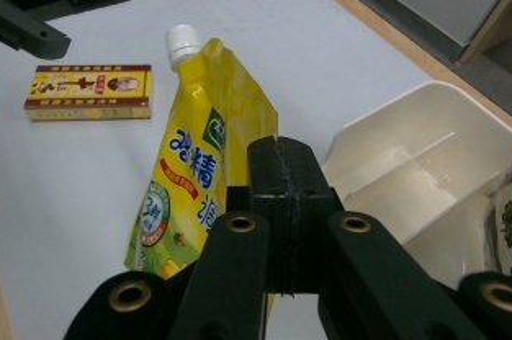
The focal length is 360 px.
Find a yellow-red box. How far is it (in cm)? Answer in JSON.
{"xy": [77, 92], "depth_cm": 35.8}
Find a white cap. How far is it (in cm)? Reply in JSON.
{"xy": [184, 44], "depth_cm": 19.6}
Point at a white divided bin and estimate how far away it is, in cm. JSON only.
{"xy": [419, 157], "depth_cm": 30.3}
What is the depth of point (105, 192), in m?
0.322
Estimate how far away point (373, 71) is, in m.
0.442
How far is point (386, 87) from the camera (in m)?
0.427
